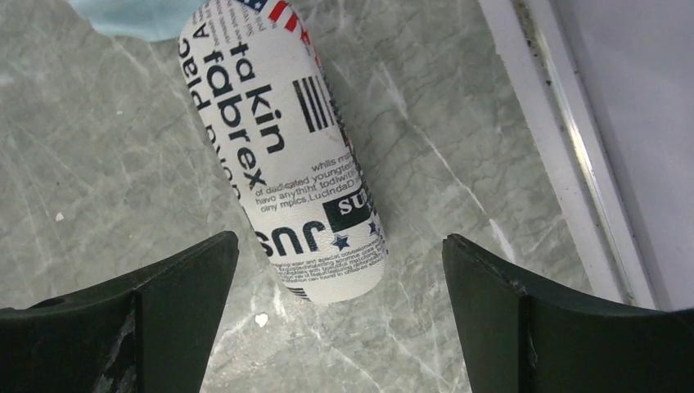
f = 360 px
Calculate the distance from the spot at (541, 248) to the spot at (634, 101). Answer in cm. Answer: 9 cm
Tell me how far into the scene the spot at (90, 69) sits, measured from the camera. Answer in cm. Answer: 19 cm
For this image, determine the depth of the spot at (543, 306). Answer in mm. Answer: 71 mm
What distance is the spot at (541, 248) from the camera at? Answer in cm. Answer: 22 cm
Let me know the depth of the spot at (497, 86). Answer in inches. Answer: 7 in
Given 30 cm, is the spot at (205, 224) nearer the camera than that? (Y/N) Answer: Y
